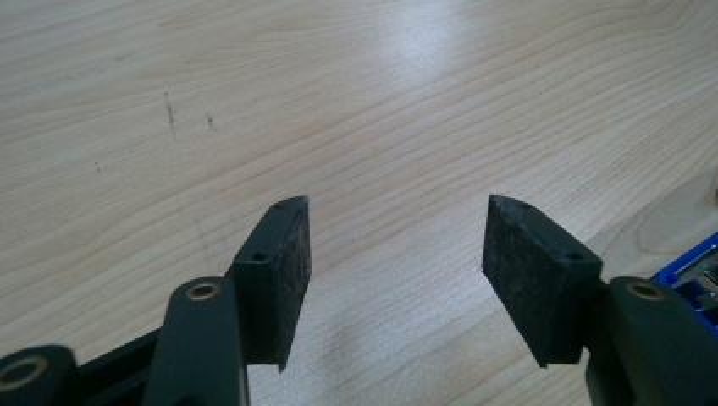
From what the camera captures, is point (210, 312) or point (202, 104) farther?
point (202, 104)

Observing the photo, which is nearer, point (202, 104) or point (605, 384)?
point (605, 384)

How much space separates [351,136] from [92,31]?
0.223m

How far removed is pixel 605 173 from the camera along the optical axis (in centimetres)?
17.4

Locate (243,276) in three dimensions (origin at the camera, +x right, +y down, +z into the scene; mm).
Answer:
(-22, 14, 71)

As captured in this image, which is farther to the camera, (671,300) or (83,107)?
(83,107)

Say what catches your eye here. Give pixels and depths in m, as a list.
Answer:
- blue stapler [690,271]: 0.117 m

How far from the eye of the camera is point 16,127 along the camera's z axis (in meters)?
0.216

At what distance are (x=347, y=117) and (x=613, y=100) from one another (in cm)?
14.6

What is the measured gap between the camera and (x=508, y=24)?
242 millimetres

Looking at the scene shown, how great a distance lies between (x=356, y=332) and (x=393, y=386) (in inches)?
0.92

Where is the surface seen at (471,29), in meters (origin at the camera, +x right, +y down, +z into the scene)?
(0.074, -0.115, 0.241)

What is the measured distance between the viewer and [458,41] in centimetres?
23.6

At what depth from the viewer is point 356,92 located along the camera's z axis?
8.47 inches

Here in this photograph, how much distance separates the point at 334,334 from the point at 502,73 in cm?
17.5

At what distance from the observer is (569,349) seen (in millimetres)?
73

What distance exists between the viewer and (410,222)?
16.6cm

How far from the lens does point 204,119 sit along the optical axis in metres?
0.210
